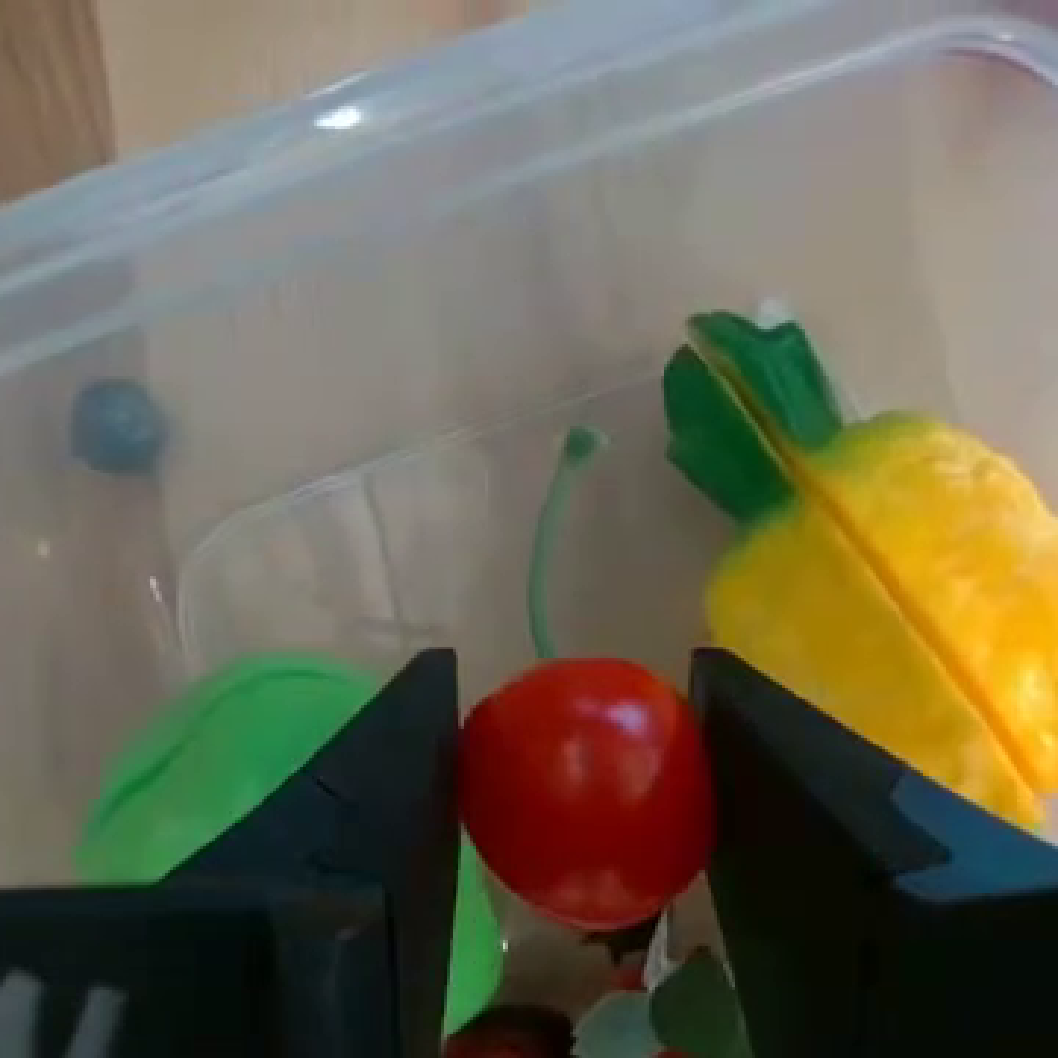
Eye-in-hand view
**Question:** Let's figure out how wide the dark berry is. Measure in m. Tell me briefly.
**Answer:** Around 0.016 m, I'd say.

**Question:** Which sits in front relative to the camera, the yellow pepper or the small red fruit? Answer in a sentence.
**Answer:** That would be the small red fruit.

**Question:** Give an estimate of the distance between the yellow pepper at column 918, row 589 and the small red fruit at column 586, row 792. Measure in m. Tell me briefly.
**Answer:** ~0.054 m

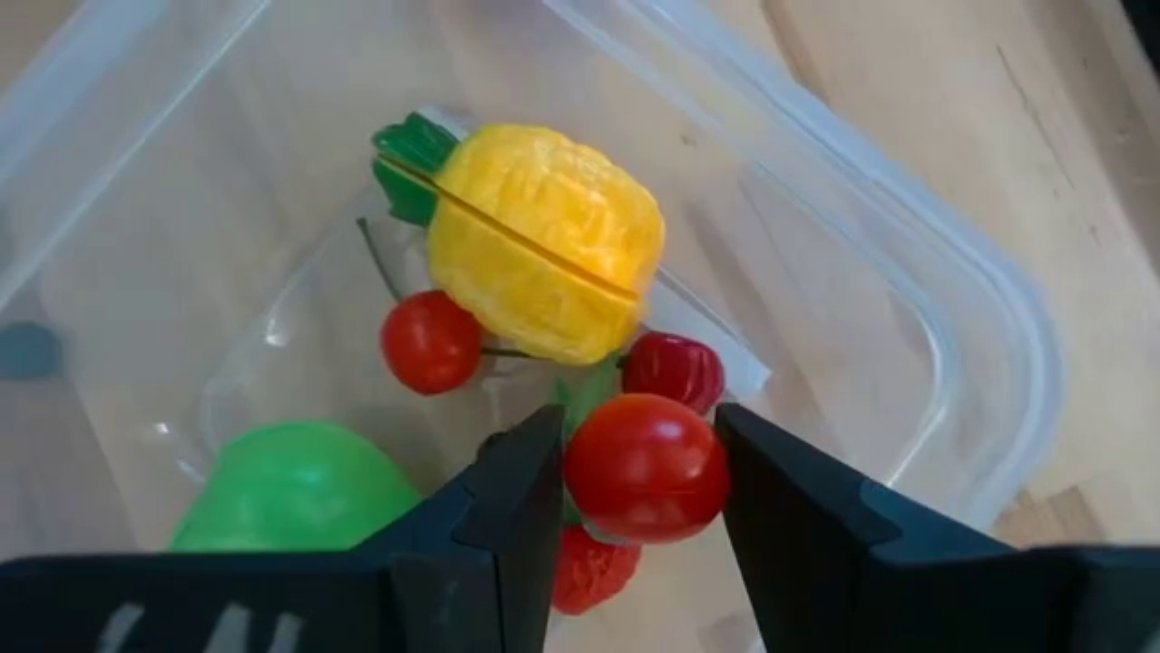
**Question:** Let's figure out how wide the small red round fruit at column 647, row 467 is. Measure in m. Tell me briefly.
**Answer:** Around 0.025 m, I'd say.

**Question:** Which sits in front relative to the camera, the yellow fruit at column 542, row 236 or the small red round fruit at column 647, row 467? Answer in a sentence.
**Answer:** That would be the small red round fruit.

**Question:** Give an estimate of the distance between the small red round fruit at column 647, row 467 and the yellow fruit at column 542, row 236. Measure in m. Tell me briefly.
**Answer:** ~0.055 m

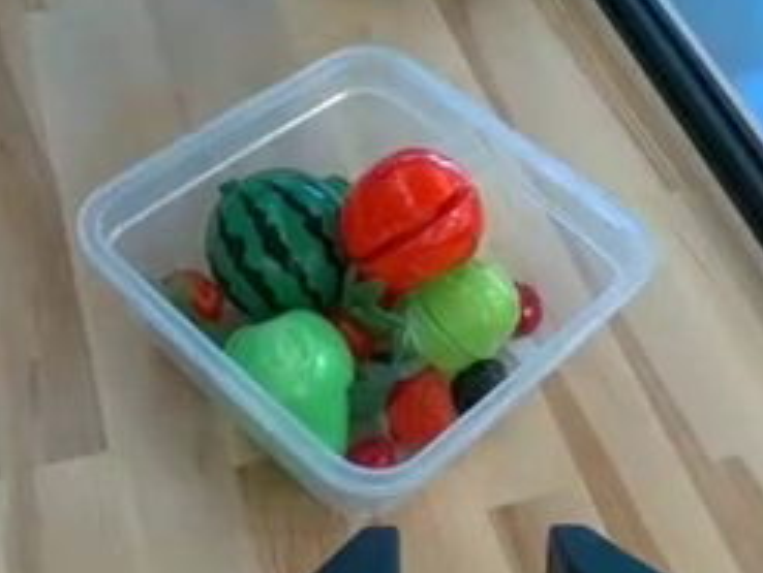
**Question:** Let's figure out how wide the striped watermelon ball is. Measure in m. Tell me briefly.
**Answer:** Around 0.053 m, I'd say.

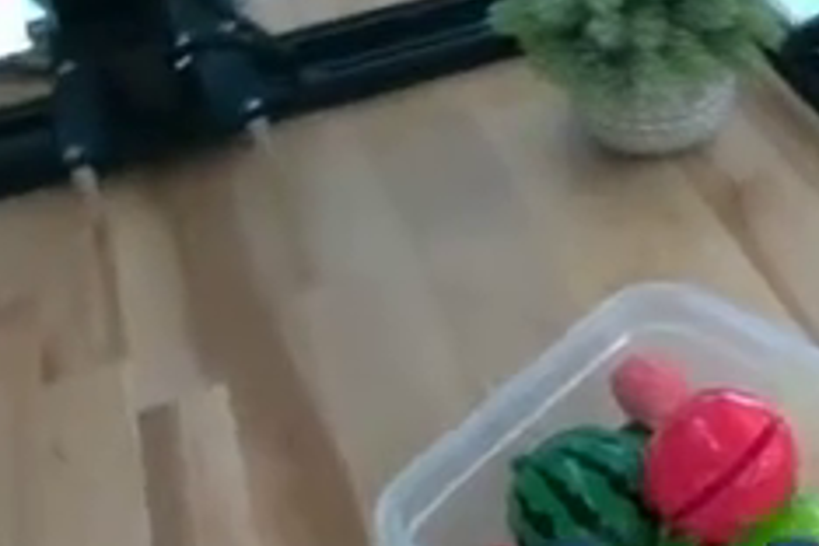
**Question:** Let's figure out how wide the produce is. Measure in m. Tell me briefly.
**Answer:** Around 0.060 m, I'd say.

